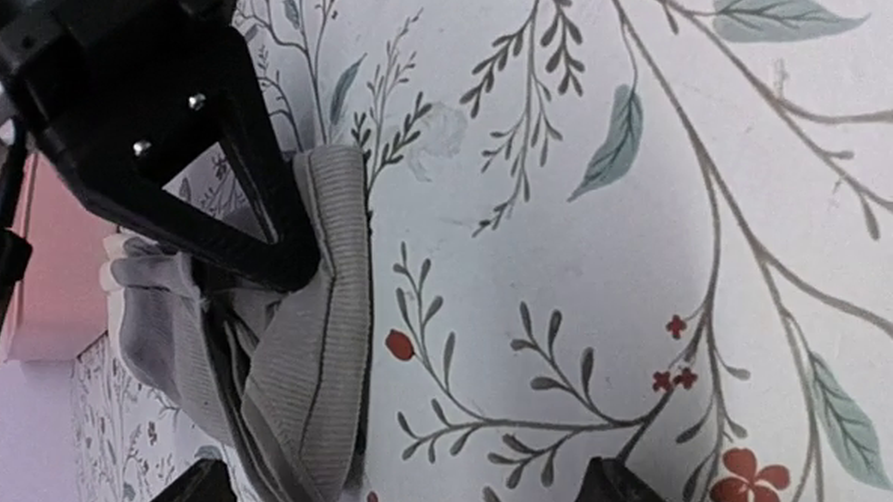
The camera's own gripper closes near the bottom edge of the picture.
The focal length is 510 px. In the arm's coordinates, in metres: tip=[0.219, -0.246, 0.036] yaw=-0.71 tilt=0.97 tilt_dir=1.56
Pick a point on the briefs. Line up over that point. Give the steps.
Briefs: pixel (312, 374)
Going straight down, the gripper lands at: (492, 465)
Gap right in the image ≈ -0.051 m
Gap up in the image ≈ 0.021 m
Image right, in the arm's axes = (cos(yaw), sin(yaw)) = (cos(-0.71), sin(-0.71)) = (0.758, -0.652)
Image up, in the arm's axes = (-sin(yaw), cos(yaw)) = (0.652, 0.758)
Move = gap right · image right + gap up · image up = -0.051 · (0.758, -0.652) + 0.021 · (0.652, 0.758) = (-0.025, 0.049) m
New position = tip + move = (0.219, -0.246) + (-0.025, 0.049) = (0.194, -0.197) m
Length of the move = √((-0.025)² + 0.049²) = 0.055 m
Lined up before moving (within 0.02 m)? 0.055 ≥ 0.02, so no
